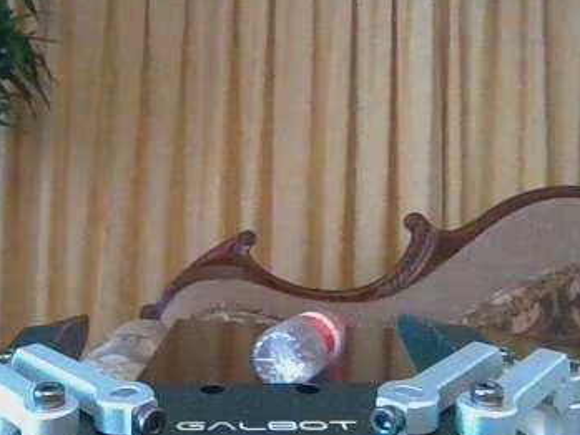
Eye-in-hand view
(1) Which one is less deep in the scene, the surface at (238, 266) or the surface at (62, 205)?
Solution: The surface at (238, 266) is closer.
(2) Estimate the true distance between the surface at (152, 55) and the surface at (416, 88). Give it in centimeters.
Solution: Somewhere around 109 centimeters.
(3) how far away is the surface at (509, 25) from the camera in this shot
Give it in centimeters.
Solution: 279 centimeters or so.
